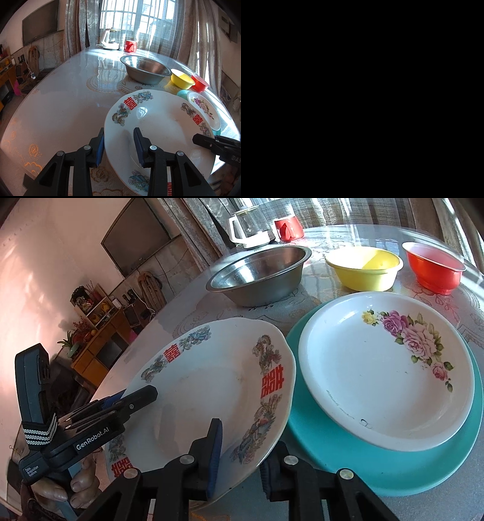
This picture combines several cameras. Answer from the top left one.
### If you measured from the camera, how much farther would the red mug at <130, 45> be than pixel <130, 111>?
approx. 15.2 inches

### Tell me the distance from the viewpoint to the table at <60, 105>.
approx. 6.9 inches

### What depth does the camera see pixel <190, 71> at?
approx. 22.1 inches

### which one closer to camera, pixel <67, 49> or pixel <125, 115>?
pixel <125, 115>

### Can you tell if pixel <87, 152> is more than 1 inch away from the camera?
yes

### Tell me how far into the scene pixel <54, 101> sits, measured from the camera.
approx. 7.1 inches

